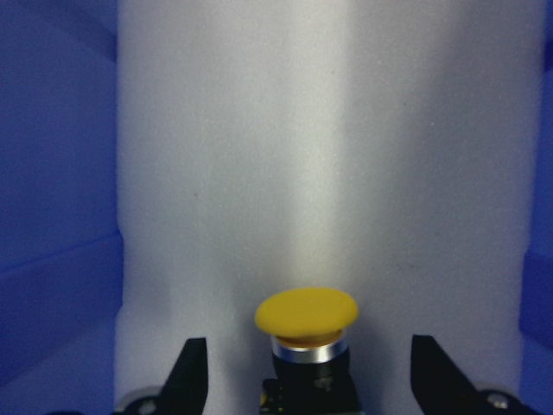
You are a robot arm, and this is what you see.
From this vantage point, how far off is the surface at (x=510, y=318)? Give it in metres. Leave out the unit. 0.18
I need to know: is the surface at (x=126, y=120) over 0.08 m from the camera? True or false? True
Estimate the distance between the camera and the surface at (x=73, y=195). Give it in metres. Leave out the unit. 0.15
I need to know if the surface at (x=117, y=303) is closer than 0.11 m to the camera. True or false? False
